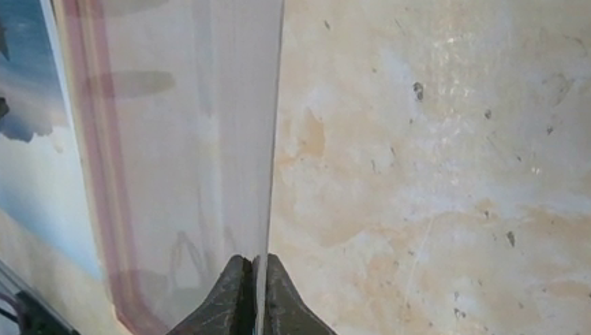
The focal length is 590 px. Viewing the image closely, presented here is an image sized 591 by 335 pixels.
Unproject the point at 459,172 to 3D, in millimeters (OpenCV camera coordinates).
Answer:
(54, 2, 199)

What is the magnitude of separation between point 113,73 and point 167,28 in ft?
0.23

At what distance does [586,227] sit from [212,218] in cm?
20.8

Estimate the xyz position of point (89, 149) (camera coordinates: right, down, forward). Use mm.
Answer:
(-139, -12, 393)

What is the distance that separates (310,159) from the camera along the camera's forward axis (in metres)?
0.25

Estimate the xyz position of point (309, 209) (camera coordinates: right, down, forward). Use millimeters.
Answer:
(6, 19, 261)

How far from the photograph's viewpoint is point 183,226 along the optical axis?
355mm

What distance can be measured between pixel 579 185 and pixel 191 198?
21.9 centimetres

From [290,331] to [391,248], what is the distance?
0.14 m

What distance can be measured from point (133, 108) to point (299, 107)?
143mm

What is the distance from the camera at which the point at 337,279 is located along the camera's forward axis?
26.2cm

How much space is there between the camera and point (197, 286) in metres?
0.37

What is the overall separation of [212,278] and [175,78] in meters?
0.12

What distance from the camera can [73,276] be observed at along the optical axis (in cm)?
54.0

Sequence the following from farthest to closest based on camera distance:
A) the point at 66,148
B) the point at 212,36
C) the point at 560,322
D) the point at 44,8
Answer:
the point at 66,148 > the point at 44,8 > the point at 212,36 > the point at 560,322

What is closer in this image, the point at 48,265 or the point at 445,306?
the point at 445,306

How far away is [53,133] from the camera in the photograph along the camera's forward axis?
447 mm

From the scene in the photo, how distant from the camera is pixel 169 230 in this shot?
0.37m

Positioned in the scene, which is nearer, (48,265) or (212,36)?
(212,36)

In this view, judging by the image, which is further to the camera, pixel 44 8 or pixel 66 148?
pixel 66 148

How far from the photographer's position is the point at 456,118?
19.3cm

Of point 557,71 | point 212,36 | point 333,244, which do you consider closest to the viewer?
point 557,71

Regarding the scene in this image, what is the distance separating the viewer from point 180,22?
288mm
